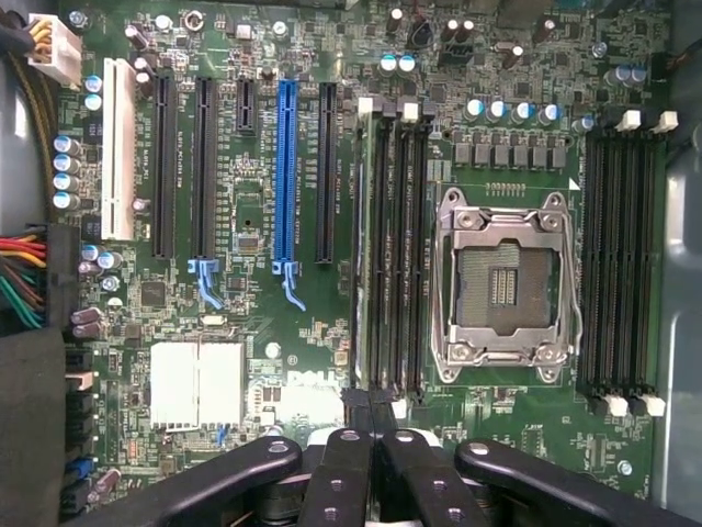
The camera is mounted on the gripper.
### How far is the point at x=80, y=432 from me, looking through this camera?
213 mm

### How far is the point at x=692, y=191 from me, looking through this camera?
224 mm

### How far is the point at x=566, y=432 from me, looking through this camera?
236 mm

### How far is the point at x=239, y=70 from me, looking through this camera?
220 mm

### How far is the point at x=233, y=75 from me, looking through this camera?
220 mm

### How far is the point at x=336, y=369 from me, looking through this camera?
227 mm

